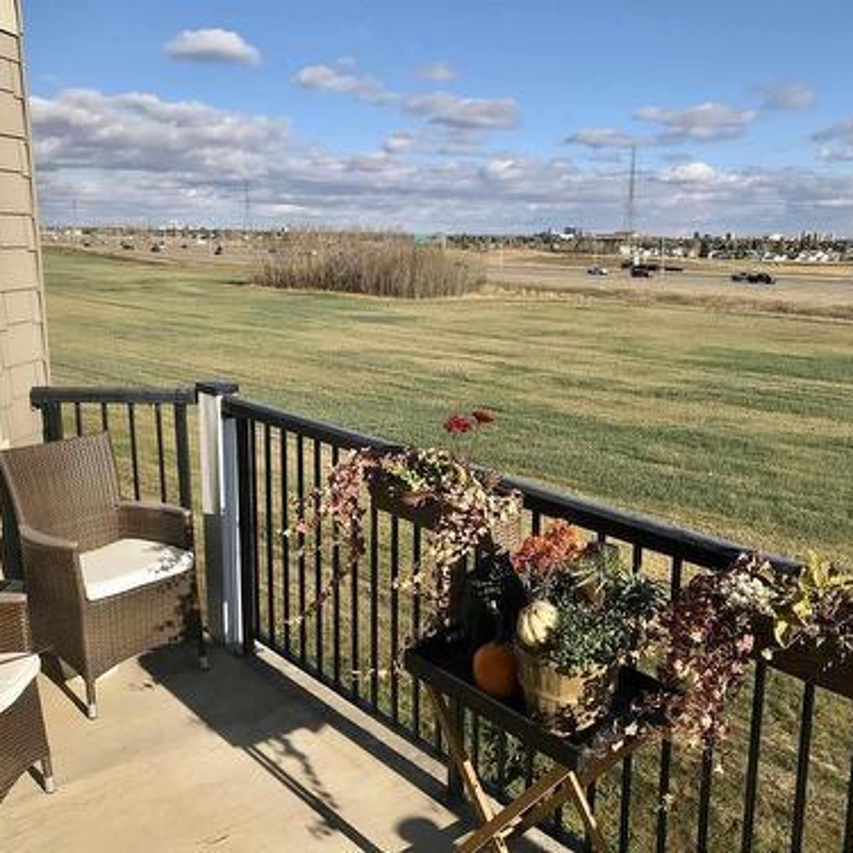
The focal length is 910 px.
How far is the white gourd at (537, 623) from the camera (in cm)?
177.4
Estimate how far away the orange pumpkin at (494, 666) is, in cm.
192.9
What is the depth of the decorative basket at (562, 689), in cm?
177.6
